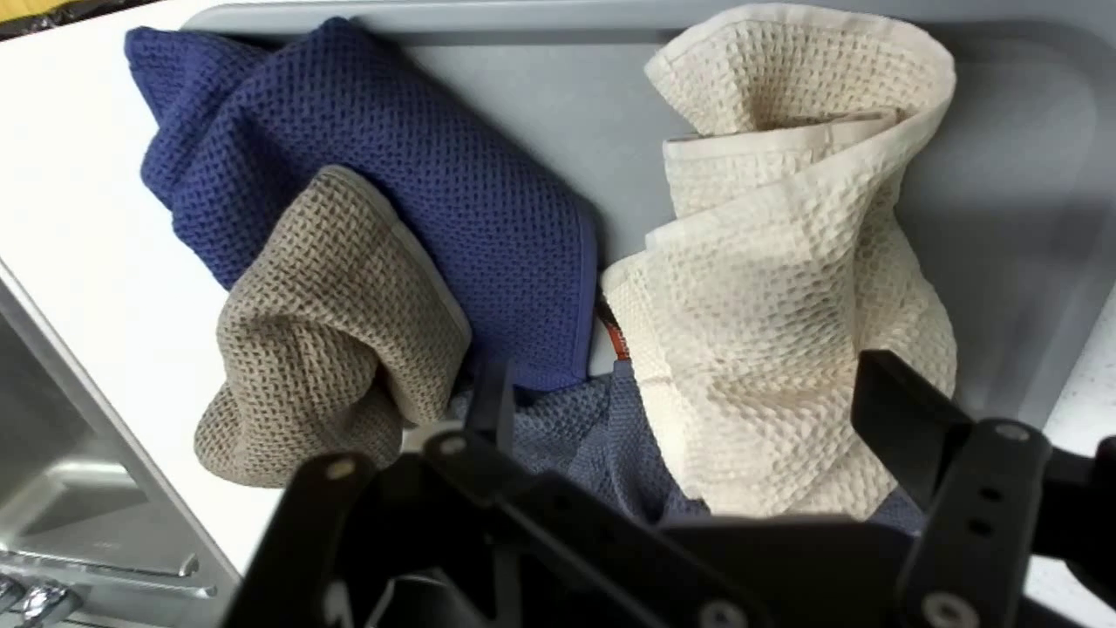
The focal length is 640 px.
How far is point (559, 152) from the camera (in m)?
0.286
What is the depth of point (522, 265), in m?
0.298
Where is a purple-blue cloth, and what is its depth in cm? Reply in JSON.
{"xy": [419, 200], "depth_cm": 27.7}
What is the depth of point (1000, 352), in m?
0.285
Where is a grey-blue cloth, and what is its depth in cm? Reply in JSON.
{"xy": [562, 427], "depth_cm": 34.2}
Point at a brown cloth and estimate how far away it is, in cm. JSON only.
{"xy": [323, 331], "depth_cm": 28.2}
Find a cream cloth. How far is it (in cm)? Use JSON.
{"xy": [777, 323], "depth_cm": 21.7}
